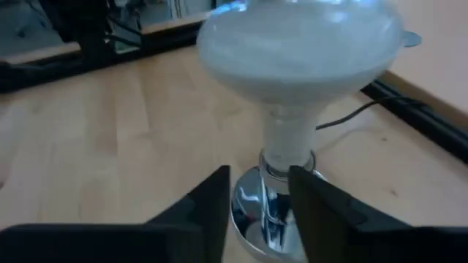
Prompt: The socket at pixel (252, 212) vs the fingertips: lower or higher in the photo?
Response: lower

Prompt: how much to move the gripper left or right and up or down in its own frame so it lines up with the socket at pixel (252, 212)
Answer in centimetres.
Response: right 0.3 centimetres; down 8.2 centimetres

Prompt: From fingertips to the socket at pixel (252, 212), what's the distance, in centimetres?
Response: 11.0 centimetres

